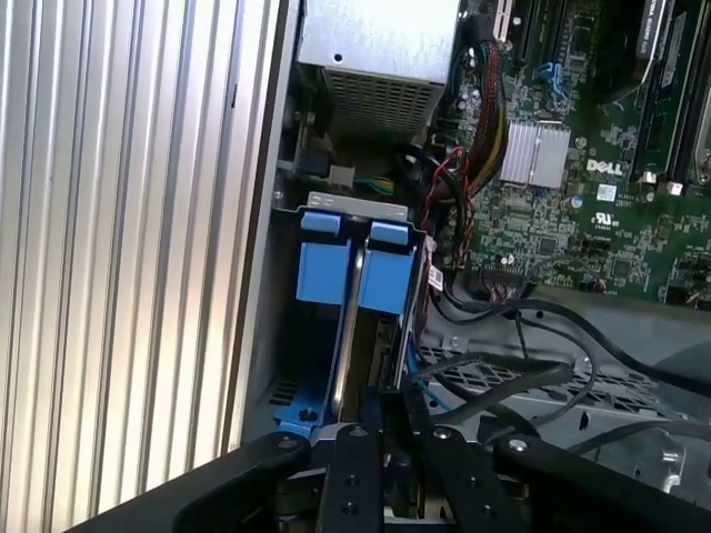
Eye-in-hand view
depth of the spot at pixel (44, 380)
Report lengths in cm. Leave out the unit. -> 35.6
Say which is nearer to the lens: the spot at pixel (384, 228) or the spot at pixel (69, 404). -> spot at pixel (384, 228)
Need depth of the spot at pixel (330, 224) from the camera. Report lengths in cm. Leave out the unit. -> 19.2
